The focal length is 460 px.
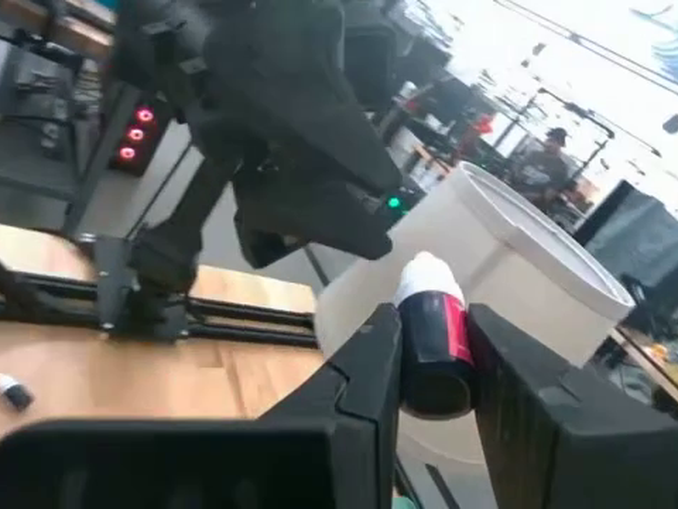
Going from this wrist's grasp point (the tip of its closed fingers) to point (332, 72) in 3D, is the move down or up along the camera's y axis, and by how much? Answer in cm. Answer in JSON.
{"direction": "up", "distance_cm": 9.3}

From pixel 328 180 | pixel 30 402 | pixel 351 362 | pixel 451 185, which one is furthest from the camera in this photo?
pixel 30 402

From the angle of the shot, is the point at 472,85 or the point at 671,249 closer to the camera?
the point at 671,249

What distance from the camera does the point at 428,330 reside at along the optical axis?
0.095m

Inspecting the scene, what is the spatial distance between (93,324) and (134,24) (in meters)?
0.496

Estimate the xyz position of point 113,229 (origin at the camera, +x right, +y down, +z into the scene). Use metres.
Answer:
(-1.045, -0.116, 2.215)

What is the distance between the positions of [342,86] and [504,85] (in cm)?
447.1

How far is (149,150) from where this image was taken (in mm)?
2593

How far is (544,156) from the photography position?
12.640ft

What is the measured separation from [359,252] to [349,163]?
0.047 meters

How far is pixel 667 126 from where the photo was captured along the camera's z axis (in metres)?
3.452

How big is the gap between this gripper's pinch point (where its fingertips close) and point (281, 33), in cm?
13.7

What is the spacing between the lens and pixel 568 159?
3780 millimetres

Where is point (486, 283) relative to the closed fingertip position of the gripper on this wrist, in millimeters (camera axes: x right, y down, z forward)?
(95, 4, 239)

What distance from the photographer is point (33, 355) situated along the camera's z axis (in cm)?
58.2

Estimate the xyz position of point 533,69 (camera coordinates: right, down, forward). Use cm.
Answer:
(177.0, -167.9, 399.0)

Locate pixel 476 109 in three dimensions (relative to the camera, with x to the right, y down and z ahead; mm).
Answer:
(1280, -1342, 4121)

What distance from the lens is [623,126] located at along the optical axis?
11.831ft

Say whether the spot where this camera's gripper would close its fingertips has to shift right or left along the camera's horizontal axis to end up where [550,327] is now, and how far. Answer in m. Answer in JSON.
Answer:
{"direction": "right", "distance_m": 0.144}

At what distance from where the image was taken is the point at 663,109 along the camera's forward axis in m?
3.467

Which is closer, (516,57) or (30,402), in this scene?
(30,402)

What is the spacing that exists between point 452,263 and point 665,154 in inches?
161.22

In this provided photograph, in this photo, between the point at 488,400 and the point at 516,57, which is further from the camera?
the point at 516,57

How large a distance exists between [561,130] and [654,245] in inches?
48.97

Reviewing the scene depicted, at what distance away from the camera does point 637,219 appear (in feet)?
10.874

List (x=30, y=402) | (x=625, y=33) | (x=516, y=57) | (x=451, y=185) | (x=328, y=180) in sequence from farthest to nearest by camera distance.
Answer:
(x=516, y=57) > (x=625, y=33) > (x=30, y=402) > (x=451, y=185) > (x=328, y=180)

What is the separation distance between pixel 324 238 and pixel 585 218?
4040 millimetres
